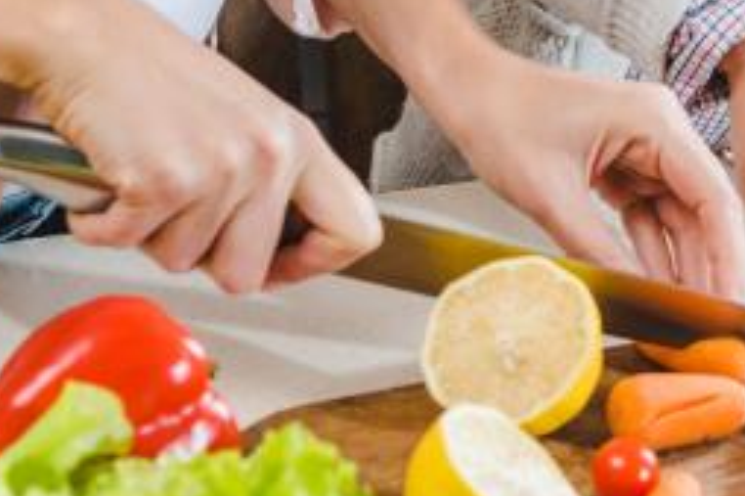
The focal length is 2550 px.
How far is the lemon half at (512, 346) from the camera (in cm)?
120.6
